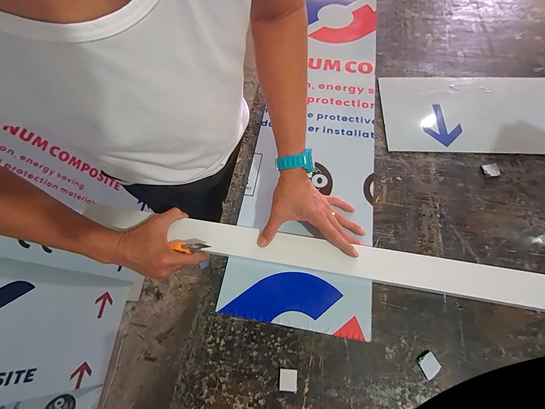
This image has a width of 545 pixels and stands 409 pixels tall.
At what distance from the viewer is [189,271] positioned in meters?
1.237

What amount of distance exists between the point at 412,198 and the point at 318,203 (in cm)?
19.9

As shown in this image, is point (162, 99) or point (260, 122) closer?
point (162, 99)

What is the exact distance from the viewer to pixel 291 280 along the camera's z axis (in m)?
0.407

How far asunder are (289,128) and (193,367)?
0.395m

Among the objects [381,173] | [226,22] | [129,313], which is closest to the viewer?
[226,22]

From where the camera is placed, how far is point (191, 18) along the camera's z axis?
0.207m

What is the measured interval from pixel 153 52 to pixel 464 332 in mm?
535

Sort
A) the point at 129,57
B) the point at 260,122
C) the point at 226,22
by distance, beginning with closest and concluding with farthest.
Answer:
1. the point at 129,57
2. the point at 226,22
3. the point at 260,122

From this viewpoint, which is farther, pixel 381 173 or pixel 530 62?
pixel 530 62

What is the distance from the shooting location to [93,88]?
20.0 centimetres

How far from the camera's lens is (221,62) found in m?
0.270

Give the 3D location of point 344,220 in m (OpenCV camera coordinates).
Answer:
(0.128, 0.028, 0.429)

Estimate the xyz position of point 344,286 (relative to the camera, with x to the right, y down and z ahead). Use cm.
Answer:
(11.9, 13.5, 39.9)

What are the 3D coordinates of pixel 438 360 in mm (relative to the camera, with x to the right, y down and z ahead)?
(243, 229, 355)

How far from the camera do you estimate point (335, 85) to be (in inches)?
22.75

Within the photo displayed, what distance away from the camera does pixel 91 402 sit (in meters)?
1.015

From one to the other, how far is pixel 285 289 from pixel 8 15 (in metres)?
0.403

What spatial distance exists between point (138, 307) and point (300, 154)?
1.201 meters

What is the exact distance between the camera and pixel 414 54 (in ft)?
2.038

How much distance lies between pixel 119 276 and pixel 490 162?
140.9 centimetres

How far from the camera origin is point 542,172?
464 millimetres
